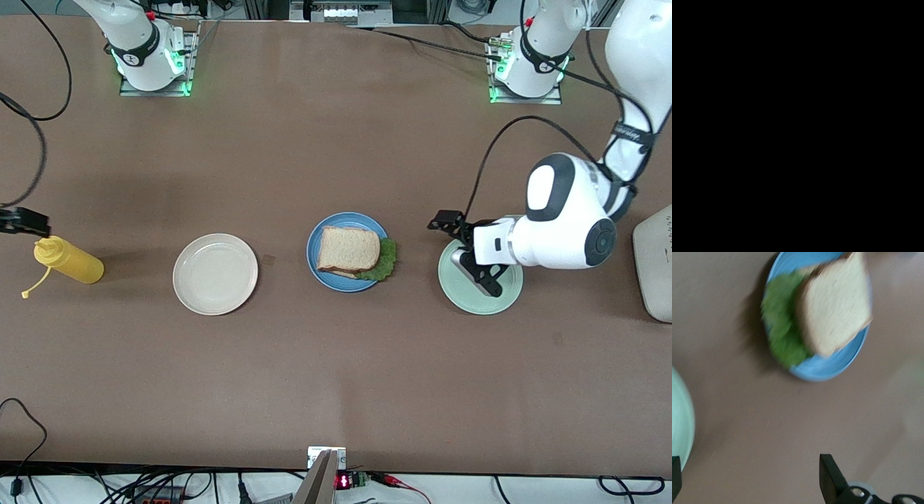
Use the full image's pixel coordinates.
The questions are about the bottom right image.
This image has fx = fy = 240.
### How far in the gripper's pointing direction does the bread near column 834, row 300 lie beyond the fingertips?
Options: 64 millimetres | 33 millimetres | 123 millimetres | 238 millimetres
123 millimetres

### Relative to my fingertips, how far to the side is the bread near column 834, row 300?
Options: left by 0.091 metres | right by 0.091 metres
right by 0.091 metres

